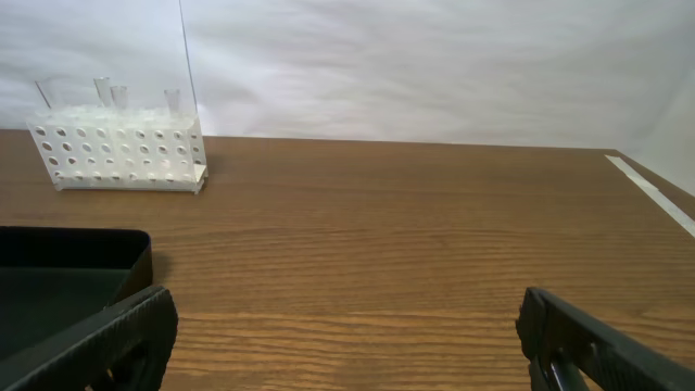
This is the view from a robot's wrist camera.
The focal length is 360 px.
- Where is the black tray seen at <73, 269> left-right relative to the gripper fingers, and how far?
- Left: 10.2 inches.
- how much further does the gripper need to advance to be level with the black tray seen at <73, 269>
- 7.1 inches.
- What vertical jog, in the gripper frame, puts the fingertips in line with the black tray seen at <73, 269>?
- Down: 5.6 inches.
